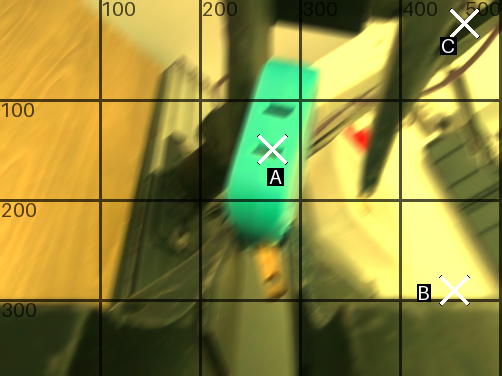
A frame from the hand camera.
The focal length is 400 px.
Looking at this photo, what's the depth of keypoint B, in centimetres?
202.8
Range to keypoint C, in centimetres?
39.4
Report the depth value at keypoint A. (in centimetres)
11.0
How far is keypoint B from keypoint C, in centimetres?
197.2
